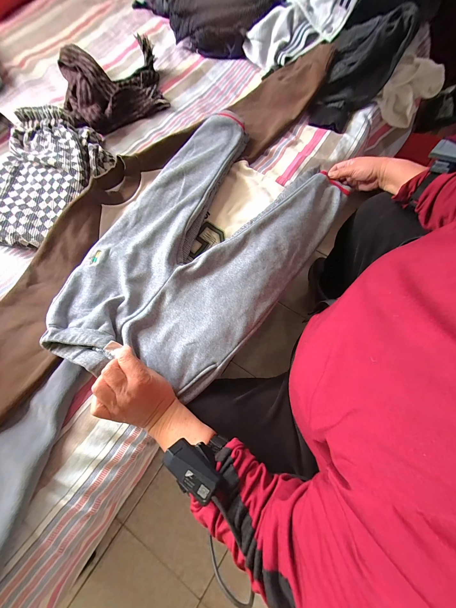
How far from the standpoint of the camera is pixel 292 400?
307mm

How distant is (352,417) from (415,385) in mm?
56

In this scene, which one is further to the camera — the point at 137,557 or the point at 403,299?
the point at 137,557

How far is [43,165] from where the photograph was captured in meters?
0.508

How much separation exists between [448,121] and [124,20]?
1.112 meters

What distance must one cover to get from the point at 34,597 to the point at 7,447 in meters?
0.222

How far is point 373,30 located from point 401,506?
965 millimetres

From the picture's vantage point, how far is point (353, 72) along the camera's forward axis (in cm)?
58.4

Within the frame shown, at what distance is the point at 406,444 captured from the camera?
15.6 cm

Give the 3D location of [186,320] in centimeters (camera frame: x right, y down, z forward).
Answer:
(-7.7, 3.1, 42.3)

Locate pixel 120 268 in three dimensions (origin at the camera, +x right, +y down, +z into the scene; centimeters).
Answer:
(-20.8, -6.9, 44.4)

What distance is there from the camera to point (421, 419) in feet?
0.526

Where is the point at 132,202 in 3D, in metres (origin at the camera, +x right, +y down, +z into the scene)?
(-0.215, -0.228, 0.519)

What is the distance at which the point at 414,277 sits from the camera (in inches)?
9.36

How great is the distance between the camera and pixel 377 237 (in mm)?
482

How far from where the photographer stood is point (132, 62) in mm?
657

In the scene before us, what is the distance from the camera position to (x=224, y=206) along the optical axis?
53.0cm

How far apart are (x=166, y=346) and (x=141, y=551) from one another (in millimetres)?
743

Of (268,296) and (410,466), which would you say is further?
(268,296)

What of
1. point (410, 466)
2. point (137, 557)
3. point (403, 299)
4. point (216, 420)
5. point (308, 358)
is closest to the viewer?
point (410, 466)

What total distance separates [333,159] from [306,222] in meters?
0.223

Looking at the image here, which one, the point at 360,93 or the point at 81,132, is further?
the point at 360,93

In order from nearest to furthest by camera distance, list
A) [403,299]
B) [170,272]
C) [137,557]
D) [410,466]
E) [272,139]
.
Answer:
[410,466]
[403,299]
[170,272]
[272,139]
[137,557]
